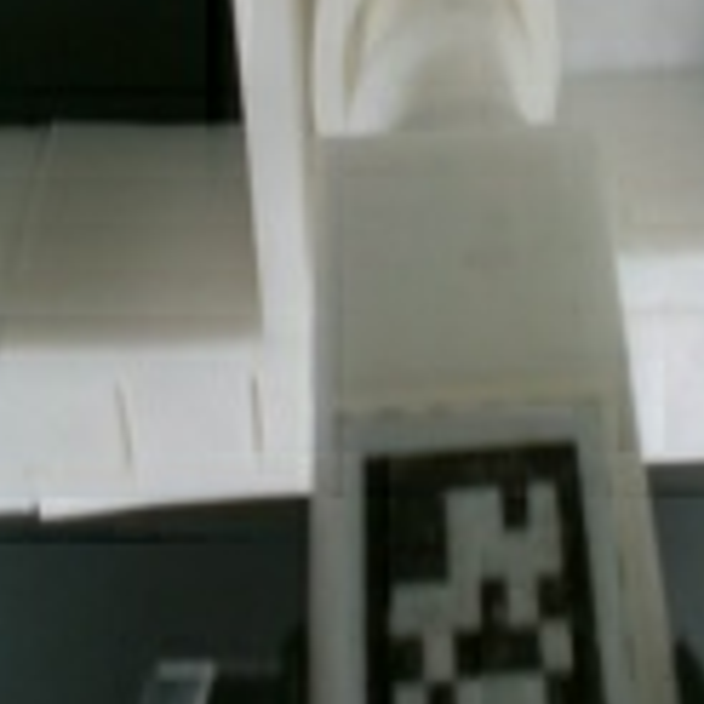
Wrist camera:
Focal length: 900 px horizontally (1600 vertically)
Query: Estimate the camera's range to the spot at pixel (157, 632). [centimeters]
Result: Roughly 21.7 centimeters from the viewpoint.
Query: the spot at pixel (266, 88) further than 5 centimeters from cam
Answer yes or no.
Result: Yes
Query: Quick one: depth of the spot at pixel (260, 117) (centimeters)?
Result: I'd say 12.1 centimeters.
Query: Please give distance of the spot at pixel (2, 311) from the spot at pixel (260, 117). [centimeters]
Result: I'd say 4.8 centimeters.
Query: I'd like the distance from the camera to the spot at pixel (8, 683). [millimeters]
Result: About 225 millimeters.
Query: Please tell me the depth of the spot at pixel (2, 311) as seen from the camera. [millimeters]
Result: Approximately 143 millimeters.
